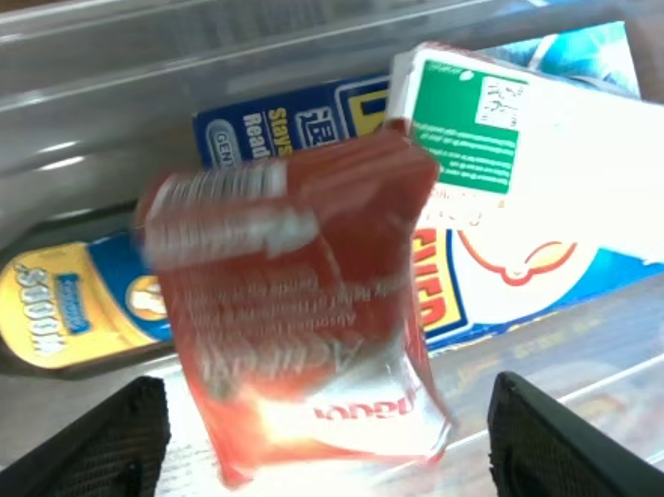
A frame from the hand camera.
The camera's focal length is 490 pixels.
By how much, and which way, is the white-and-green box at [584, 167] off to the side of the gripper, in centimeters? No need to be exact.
9 centimeters right, approximately.

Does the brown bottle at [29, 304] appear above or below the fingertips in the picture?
In the picture, the brown bottle at [29, 304] is above the fingertips.

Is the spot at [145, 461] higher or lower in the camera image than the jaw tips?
The spot at [145, 461] is lower in the camera image.

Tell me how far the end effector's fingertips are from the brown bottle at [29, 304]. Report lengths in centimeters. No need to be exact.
9 centimeters, roughly.

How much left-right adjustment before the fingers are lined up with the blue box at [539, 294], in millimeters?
From here, 74 millimeters right.

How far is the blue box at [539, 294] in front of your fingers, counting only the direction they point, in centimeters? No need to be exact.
7 centimeters ahead.

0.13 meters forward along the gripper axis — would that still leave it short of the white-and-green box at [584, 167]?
nope

